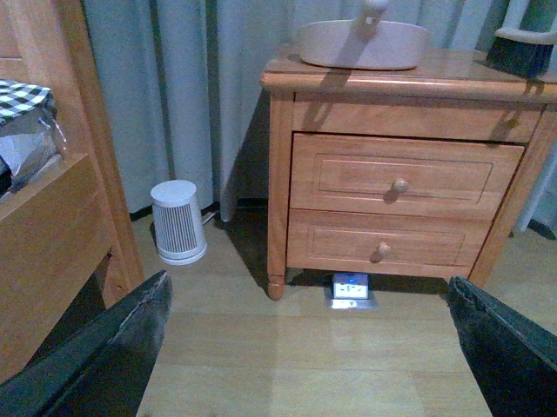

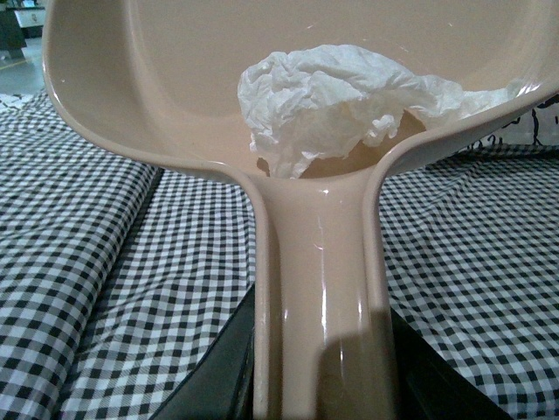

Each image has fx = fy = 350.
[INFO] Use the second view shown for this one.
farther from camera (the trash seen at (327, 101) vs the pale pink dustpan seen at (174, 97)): pale pink dustpan
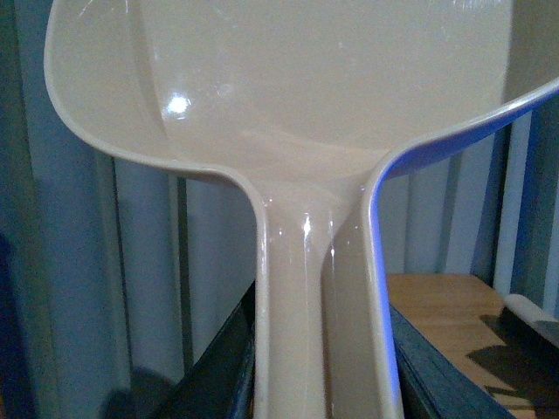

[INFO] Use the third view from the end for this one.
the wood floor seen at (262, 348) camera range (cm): 69.9
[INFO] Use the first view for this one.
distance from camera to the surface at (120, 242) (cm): 57.6
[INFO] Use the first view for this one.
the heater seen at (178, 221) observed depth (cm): 85.5
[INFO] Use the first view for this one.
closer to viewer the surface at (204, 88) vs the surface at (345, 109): surface at (345, 109)
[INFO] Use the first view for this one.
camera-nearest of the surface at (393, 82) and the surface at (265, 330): surface at (393, 82)
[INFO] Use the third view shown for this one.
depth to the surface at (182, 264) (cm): 71.8
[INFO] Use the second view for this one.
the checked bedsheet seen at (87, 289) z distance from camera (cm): 42.5
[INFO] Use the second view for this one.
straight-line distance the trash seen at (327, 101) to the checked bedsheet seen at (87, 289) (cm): 41.5
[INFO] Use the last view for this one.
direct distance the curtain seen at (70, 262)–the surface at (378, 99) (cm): 68.8
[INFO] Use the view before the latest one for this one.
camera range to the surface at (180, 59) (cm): 19.2
